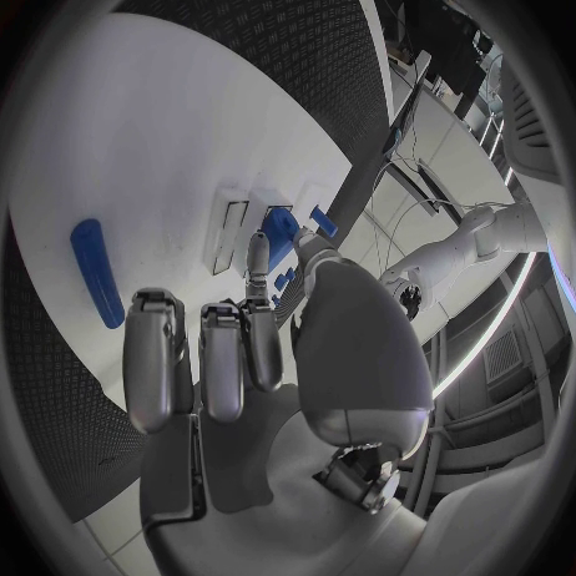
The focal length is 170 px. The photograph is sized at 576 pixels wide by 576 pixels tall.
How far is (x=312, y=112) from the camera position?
11.5 cm

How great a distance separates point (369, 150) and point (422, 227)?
1.21 m

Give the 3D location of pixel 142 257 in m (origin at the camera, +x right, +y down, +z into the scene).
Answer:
(-0.082, -0.014, 0.073)

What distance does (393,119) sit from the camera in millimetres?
322

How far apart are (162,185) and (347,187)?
1.282 feet

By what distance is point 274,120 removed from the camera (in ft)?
0.30

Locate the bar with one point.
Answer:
[95, 272]

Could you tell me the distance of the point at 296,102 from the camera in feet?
0.31

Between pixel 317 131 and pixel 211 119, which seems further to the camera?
pixel 317 131

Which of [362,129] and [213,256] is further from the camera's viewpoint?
[362,129]

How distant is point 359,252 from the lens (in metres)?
1.44

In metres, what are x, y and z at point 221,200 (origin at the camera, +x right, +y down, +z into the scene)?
(-0.042, -0.045, 0.096)

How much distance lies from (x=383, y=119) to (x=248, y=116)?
0.36m

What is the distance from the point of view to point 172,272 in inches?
3.99

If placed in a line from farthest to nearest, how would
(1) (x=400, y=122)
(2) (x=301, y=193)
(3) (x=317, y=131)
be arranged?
(1) (x=400, y=122) > (2) (x=301, y=193) > (3) (x=317, y=131)

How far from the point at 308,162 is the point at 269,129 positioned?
7.4 centimetres

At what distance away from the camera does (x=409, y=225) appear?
3.764 feet

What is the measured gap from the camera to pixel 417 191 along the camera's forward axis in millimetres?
635
